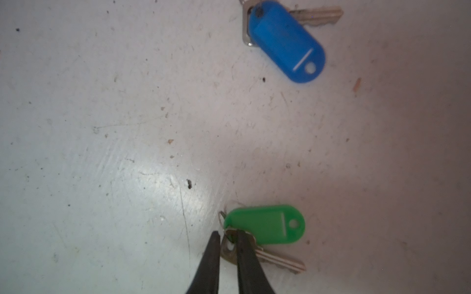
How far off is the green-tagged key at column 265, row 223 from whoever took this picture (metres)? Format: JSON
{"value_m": 0.098}
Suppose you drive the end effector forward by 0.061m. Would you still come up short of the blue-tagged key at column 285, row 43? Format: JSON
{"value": false}
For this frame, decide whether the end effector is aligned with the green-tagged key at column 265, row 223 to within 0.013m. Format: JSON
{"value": false}
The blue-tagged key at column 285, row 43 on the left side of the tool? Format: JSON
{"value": false}
